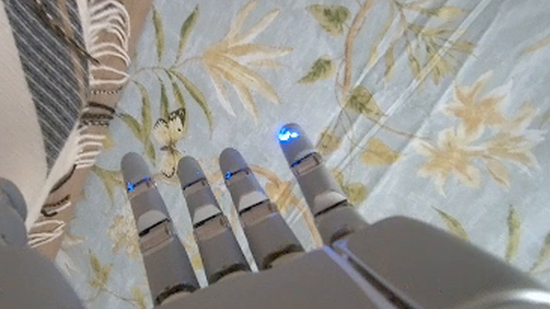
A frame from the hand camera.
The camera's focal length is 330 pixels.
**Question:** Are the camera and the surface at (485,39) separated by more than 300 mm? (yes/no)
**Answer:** yes

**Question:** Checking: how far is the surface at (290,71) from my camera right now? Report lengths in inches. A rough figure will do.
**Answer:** About 16 in from the camera.

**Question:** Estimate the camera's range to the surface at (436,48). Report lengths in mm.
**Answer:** Around 387 mm.

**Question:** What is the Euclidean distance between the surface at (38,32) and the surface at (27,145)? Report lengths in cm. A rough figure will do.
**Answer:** It comes to 6 cm.

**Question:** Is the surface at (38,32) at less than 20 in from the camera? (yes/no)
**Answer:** yes

